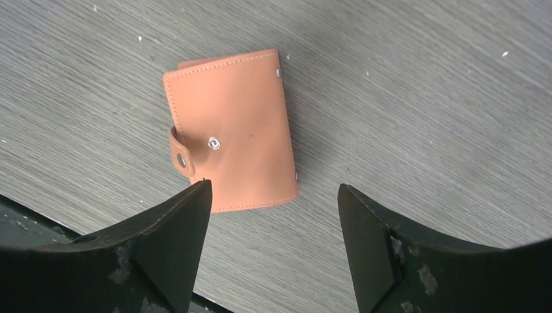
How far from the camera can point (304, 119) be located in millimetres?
206

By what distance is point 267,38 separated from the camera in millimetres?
192

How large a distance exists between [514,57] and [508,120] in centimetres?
4.3

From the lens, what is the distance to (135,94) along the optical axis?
206mm

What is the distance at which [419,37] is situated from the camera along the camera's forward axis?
0.19 m

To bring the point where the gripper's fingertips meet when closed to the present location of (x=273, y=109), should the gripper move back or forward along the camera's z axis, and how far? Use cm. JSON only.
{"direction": "forward", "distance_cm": 3.8}

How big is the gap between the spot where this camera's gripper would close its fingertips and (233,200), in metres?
0.06

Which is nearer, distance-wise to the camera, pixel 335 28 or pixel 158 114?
pixel 335 28

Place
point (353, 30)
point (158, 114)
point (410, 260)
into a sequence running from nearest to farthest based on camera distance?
1. point (410, 260)
2. point (353, 30)
3. point (158, 114)

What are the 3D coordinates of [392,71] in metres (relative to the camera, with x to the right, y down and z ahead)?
(0.080, -0.060, 0.195)

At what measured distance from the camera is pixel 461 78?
0.20 m

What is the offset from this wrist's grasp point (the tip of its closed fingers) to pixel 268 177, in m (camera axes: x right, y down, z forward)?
(-0.003, -0.003, 0.050)

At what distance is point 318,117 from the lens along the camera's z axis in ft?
0.67

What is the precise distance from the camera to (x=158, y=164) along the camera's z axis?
0.22m

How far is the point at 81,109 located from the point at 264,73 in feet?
0.47

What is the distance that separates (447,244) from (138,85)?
0.689 ft

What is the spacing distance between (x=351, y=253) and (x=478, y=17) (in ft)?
0.59

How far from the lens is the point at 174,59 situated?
19.8 cm

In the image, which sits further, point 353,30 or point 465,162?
point 465,162

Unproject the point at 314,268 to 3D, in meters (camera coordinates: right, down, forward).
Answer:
(0.032, 0.095, 0.241)

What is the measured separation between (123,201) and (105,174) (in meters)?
0.03

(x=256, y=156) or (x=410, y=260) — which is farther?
(x=256, y=156)

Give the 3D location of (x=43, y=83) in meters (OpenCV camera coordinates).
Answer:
(-0.174, -0.055, 0.207)

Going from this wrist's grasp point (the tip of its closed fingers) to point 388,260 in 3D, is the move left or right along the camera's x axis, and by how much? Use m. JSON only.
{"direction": "right", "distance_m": 0.036}

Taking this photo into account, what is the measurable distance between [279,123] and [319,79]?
44 millimetres

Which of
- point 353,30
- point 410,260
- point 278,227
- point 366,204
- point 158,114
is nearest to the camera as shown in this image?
point 410,260

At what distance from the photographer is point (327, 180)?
0.716 feet
